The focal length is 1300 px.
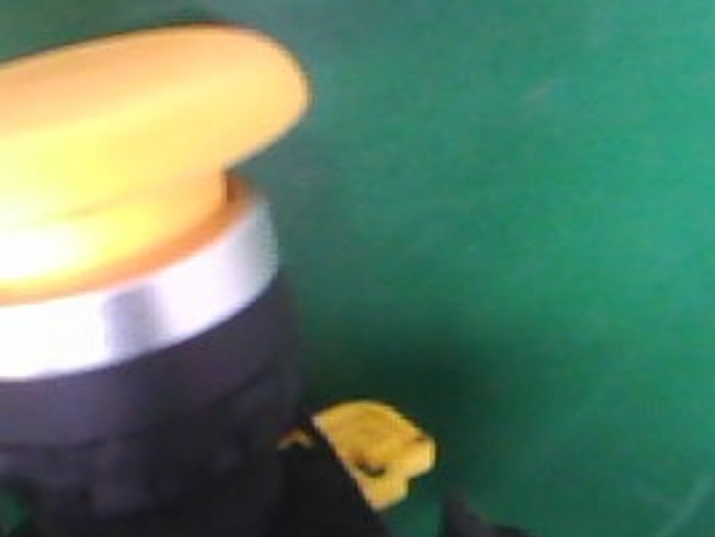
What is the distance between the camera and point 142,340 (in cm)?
10.1

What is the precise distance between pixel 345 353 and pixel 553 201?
2.7cm

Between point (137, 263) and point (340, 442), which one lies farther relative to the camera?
point (340, 442)

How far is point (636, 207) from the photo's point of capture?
0.477ft

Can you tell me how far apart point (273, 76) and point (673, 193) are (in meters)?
0.06

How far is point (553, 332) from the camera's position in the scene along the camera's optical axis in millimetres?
147

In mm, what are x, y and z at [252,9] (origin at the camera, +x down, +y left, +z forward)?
(-25, 10, 129)

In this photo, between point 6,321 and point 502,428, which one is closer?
point 6,321

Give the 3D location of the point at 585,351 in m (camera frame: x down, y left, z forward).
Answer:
(0.009, -0.025, 0.148)

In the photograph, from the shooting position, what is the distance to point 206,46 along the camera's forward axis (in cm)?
10.7

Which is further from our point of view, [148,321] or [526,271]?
[526,271]

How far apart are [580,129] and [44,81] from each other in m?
0.06

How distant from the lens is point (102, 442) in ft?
0.34

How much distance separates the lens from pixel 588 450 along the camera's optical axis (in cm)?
15.1

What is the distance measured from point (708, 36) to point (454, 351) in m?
0.04

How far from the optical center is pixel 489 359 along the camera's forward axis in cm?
14.5

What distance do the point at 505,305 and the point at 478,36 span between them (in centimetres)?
2.9

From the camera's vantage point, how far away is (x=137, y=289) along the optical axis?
0.10m

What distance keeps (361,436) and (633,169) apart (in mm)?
41

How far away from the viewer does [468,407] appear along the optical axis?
5.75 inches

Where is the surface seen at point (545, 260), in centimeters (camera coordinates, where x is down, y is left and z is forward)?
(-0.1, -2.0, 14.4)
